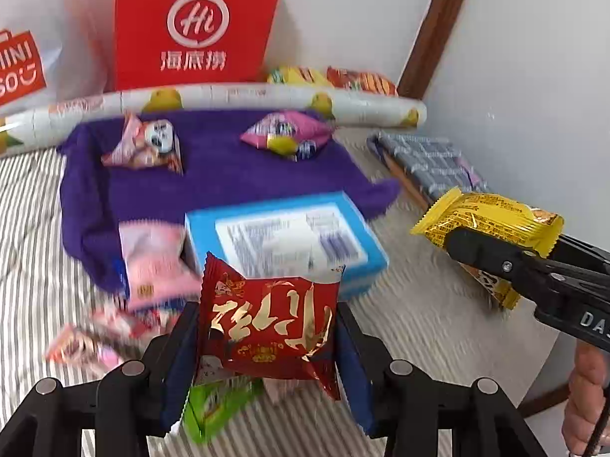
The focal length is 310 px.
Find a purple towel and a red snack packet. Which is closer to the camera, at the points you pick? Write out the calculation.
Purple towel: at (225, 172), depth ≈ 36.3 cm
Red snack packet: at (264, 326), depth ≈ 9.9 cm
Compare the depths: 9.9 < 36.3
Answer: red snack packet
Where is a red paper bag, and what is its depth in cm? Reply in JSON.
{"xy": [195, 6], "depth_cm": 31.4}
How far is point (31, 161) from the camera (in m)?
0.313
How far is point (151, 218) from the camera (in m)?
0.292
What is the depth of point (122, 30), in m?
0.303
